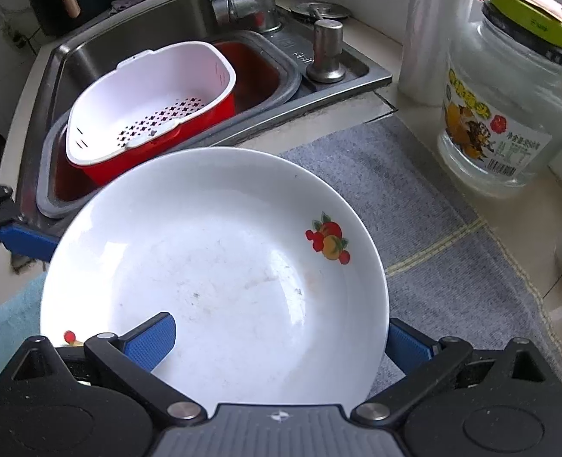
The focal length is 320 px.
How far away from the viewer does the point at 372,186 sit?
8.96 inches

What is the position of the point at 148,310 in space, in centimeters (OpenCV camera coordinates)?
(-7.0, 4.2, 15.6)

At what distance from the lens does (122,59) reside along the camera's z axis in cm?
60.2

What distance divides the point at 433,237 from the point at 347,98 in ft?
0.525

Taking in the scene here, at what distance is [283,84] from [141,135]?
0.153m

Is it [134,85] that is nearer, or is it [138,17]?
[134,85]

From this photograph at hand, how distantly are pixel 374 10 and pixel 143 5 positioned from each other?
0.553m

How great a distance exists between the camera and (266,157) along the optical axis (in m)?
0.169

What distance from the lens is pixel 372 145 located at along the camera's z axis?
0.814 ft

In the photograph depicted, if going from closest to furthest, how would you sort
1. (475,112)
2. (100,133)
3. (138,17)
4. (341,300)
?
(341,300)
(475,112)
(100,133)
(138,17)

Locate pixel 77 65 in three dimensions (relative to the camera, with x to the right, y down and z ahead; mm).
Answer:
(-453, -372, 550)

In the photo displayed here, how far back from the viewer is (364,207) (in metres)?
0.220

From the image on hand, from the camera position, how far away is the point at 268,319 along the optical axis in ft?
0.504

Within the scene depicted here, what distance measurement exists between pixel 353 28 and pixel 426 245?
0.329 m

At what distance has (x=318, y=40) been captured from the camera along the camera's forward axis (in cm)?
28.6

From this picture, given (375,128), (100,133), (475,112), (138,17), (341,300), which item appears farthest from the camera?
(138,17)

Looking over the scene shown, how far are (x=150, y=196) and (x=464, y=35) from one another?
0.769 ft

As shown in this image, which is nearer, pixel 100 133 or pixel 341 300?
pixel 341 300

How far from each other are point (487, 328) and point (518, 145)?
121mm

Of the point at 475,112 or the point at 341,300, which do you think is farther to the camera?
the point at 475,112

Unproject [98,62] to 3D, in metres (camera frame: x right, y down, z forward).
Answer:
(-0.414, -0.386, 0.580)

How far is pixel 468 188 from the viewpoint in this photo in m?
0.221

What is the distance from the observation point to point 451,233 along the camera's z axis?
0.663ft
